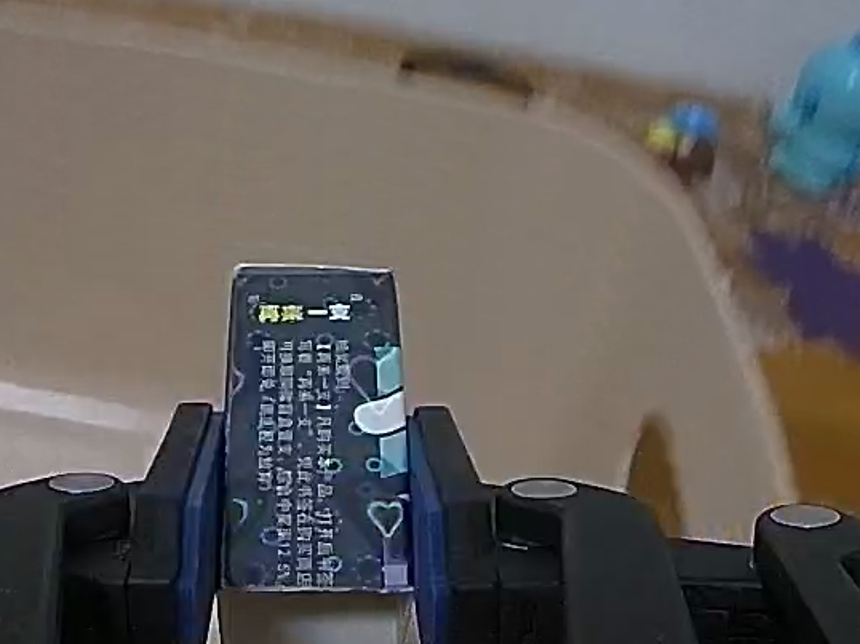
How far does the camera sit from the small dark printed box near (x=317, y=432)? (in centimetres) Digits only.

12.7

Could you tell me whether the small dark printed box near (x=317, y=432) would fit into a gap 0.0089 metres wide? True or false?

false

